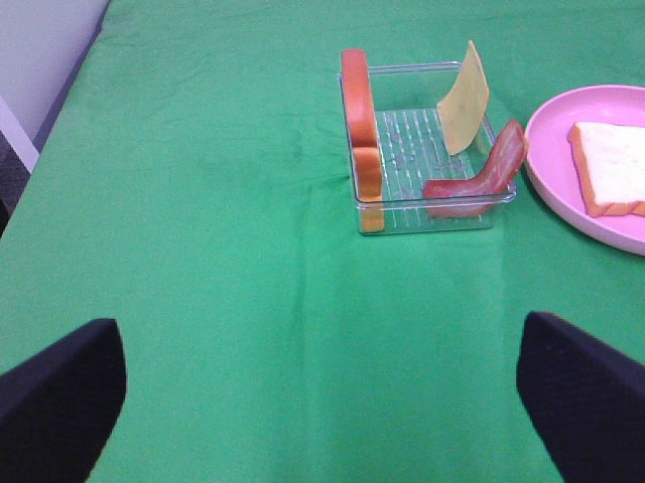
Am I, at my fingertips, closer than 50 cm to the bacon strip located at column 509, row 151? (yes/no) Yes
Give the lateral move that would center the gripper on the bread slice located at column 608, row 150. Give it in centimetres. It's 26.8 cm to the right.
how much further forward from fingertips to the bread slice located at column 608, row 150
Give it in centimetres. The bread slice located at column 608, row 150: 34.7 cm.
